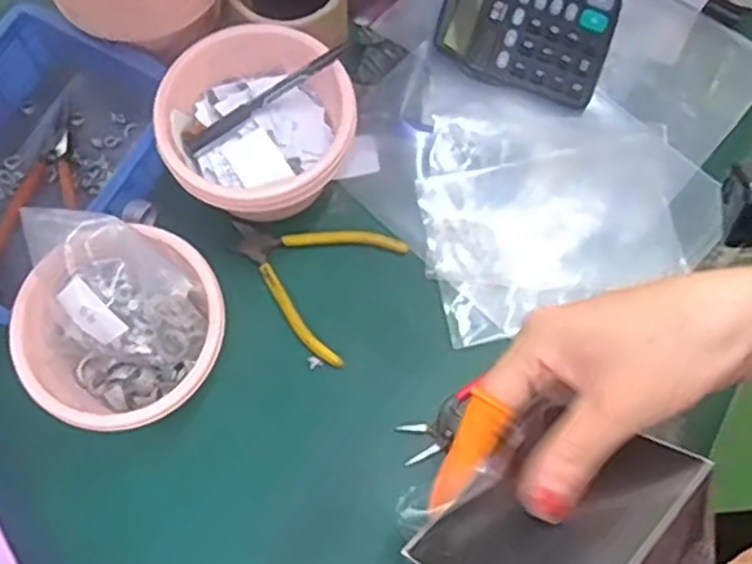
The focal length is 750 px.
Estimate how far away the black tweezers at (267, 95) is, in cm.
58.7
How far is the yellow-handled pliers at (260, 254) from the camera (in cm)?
62.7
